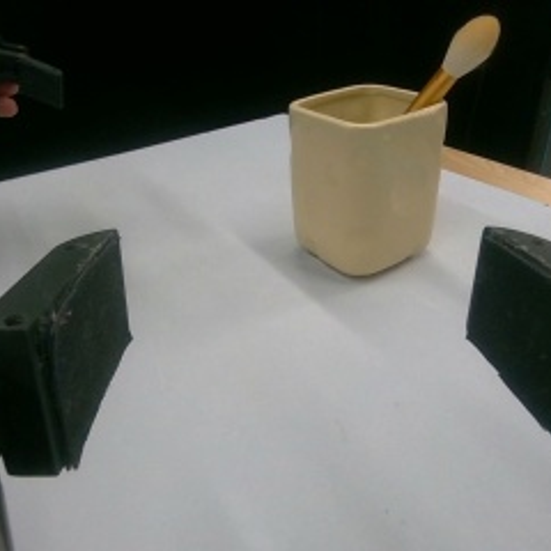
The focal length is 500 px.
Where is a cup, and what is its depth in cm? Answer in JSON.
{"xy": [368, 175], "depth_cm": 30.3}
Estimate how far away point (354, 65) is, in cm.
107.3
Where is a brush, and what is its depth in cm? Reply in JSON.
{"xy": [460, 60], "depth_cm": 29.8}
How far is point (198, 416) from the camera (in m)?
0.256
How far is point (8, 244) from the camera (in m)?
0.436
